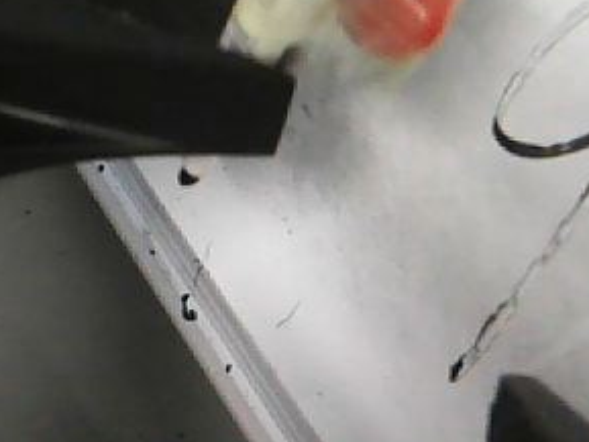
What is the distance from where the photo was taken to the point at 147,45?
0.586ft

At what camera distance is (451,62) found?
0.217 metres

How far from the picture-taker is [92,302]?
1.315m

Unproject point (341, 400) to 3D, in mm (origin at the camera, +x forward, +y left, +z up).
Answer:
(257, -12, -45)

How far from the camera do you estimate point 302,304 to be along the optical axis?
0.862 ft

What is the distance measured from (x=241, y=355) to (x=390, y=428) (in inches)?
2.05

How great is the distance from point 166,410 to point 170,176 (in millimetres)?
984

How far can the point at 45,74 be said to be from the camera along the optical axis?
0.180 metres

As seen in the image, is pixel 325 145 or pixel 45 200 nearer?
pixel 325 145

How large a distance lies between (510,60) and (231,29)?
0.059 m

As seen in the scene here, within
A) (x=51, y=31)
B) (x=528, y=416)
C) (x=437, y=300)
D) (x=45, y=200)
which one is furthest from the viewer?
(x=45, y=200)

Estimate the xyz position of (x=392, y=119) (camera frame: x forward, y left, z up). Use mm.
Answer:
(231, -22, 24)

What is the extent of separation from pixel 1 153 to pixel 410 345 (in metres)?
0.106

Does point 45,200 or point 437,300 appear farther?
point 45,200

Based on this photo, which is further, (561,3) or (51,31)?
(561,3)

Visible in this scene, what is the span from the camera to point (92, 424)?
131.9 cm

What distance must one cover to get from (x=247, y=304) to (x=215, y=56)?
0.110m

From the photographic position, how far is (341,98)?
0.793ft

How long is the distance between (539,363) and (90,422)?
1177 mm

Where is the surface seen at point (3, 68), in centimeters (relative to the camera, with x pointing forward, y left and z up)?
(17.7, 5.3, 2.8)

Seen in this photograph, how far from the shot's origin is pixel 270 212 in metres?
0.267

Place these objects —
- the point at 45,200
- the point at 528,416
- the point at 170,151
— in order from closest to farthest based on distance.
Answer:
the point at 528,416
the point at 170,151
the point at 45,200

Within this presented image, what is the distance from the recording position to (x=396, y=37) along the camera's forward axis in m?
0.179
